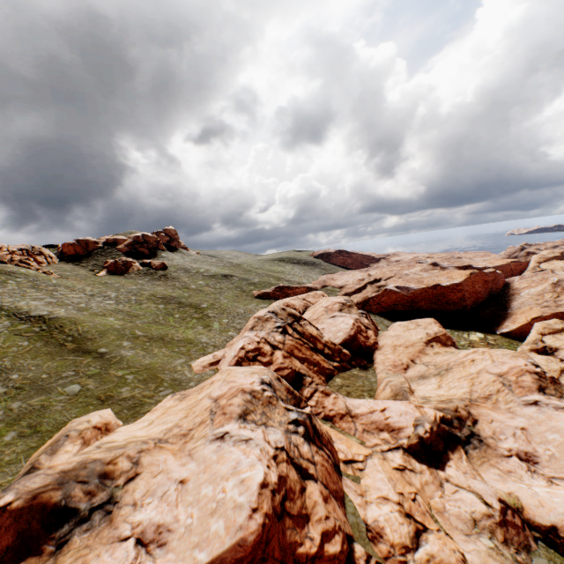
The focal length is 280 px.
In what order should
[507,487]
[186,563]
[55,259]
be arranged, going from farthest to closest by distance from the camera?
[55,259] → [507,487] → [186,563]

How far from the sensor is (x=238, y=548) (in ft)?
38.1

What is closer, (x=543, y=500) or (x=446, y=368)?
(x=543, y=500)

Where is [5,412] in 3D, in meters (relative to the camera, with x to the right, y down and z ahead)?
(-21.66, 10.26, 22.11)

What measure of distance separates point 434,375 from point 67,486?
34.7 metres

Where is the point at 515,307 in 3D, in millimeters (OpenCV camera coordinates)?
(48328, 5390, 58469)

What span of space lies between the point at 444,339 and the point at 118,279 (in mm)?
61267

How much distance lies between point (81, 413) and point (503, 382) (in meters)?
38.9

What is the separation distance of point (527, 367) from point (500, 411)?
5.88 meters

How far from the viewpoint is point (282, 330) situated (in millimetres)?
34125

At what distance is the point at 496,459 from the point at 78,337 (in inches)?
1684

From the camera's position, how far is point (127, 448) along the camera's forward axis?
17781 mm

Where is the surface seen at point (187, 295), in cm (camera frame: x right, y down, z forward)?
(-1870, 270, 5566)

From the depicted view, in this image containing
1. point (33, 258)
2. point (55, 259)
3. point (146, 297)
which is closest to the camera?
point (146, 297)

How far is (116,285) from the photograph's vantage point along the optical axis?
183 ft

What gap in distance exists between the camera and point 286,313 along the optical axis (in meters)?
39.0

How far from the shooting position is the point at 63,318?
116 feet

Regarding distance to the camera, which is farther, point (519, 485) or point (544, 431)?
point (544, 431)

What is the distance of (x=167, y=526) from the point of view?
45.0 ft

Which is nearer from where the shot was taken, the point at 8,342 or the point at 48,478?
the point at 48,478

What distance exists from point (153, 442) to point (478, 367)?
107 feet

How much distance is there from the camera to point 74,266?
203 feet

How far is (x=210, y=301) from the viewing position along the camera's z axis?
53.7 m
